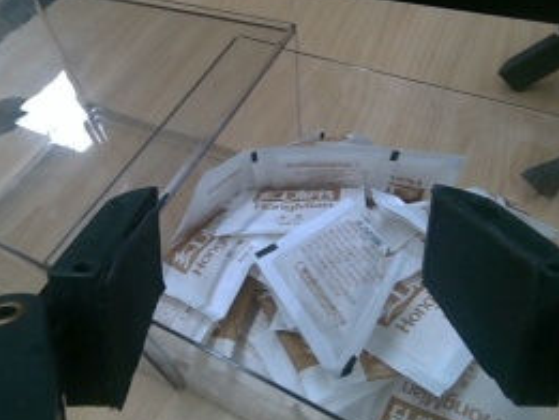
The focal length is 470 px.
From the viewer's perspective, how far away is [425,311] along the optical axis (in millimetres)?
183

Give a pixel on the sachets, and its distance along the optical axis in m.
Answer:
[326, 258], 0.188 m

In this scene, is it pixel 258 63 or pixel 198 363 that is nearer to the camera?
pixel 198 363

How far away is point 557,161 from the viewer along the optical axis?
0.205 m

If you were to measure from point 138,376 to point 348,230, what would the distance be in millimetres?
133

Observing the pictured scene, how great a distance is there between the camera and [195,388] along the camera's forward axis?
217mm

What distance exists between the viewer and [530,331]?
7.5 cm

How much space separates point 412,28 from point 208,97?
258mm

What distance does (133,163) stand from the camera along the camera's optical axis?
0.180 metres

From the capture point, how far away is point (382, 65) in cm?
36.6

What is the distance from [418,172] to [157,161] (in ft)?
0.399

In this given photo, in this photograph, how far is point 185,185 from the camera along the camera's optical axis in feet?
0.559

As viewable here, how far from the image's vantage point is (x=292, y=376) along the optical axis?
7.34 inches

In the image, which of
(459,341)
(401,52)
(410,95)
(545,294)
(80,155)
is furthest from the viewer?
(401,52)

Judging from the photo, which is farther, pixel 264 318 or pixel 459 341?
pixel 264 318

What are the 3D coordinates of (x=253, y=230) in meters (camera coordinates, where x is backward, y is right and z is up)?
(-0.211, -0.012, -0.009)

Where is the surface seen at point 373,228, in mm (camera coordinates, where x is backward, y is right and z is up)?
(-191, 37, -7)

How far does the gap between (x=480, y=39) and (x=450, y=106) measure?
213 mm
